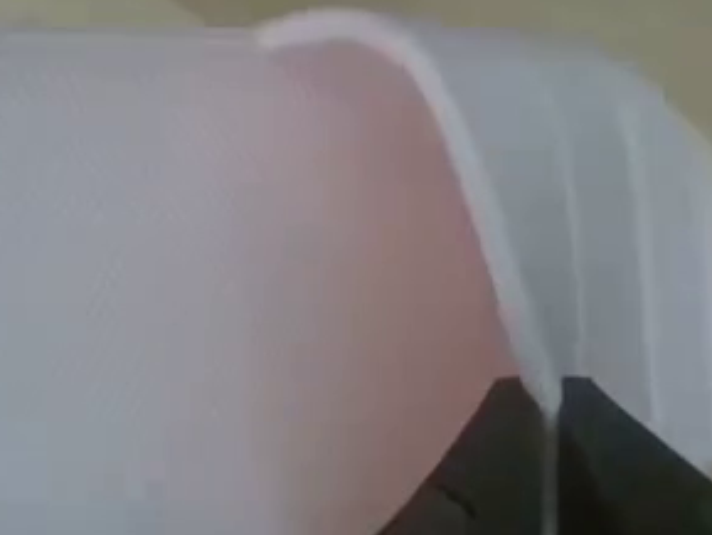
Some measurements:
Compute the depth difference, the spot at pixel (45, 8) minus the spot at pixel (102, 215). Use centimetres.

7.2

Which object has the greater depth, the spot at pixel (609, 499) or the spot at pixel (161, 141)?

spot at pixel (161, 141)

How far does the camera sit from the spot at pixel (587, 437), in centimetres?

7.8

I'd like to know the distance between the spot at pixel (609, 499) and the spot at pixel (587, 437). Use centimetres.

1.1

